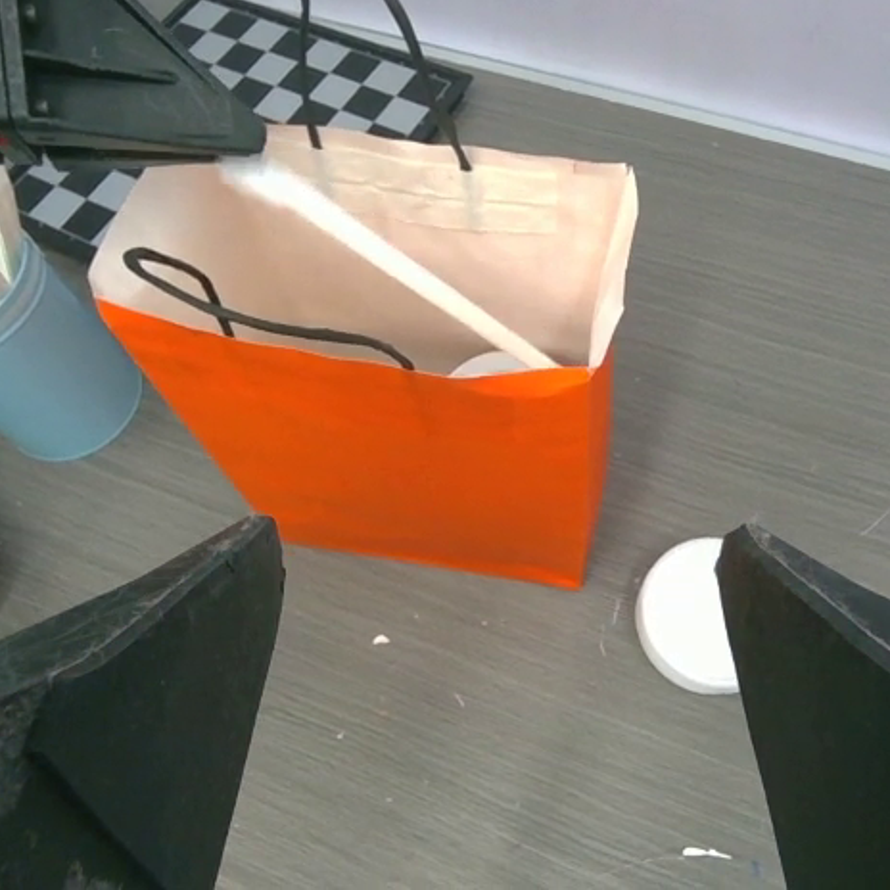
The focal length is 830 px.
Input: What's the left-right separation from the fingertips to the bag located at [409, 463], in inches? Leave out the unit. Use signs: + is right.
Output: -1.9
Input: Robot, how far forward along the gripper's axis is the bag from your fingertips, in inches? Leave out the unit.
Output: 6.5
